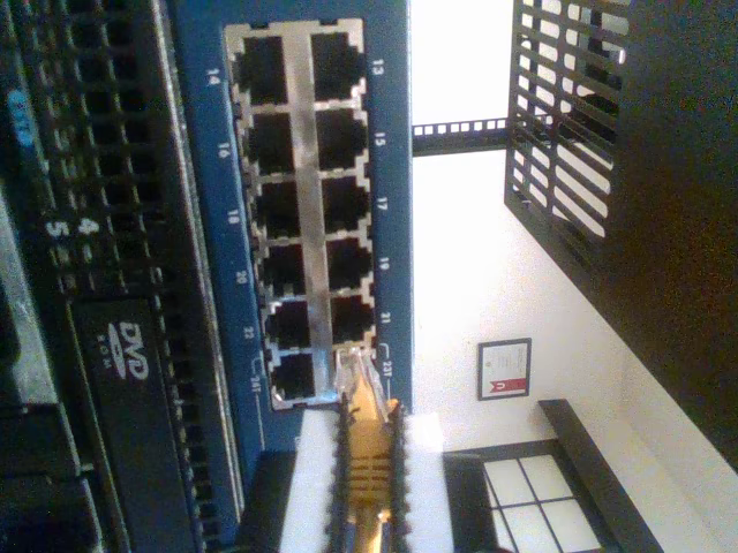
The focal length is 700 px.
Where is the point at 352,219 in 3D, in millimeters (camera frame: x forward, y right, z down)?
(153, -6, -12)

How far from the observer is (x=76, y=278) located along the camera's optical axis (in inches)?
5.32

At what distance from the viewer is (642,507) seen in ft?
15.39

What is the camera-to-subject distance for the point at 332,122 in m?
0.14

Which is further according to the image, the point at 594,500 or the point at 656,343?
the point at 594,500

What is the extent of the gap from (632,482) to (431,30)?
358.5cm

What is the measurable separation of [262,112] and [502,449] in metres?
5.78

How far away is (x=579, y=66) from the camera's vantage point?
0.45 metres

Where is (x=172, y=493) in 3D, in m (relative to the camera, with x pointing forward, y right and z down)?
(0.162, -0.047, 0.050)

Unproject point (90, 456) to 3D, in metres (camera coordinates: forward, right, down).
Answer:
(0.154, -0.063, 0.040)

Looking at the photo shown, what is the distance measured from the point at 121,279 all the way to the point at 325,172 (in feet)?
0.15

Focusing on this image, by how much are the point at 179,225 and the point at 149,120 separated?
20mm

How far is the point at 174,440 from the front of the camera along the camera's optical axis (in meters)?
0.15

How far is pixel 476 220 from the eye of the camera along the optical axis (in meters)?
4.61

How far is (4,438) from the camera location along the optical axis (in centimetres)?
14.7

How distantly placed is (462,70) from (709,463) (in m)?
2.96

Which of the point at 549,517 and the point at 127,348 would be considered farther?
the point at 549,517

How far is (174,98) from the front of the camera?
0.415 feet

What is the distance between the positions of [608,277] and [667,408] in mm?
4883

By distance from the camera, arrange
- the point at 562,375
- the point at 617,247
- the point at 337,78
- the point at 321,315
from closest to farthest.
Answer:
the point at 337,78
the point at 321,315
the point at 617,247
the point at 562,375

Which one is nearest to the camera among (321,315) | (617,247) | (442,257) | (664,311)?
(321,315)

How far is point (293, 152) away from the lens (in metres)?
0.14
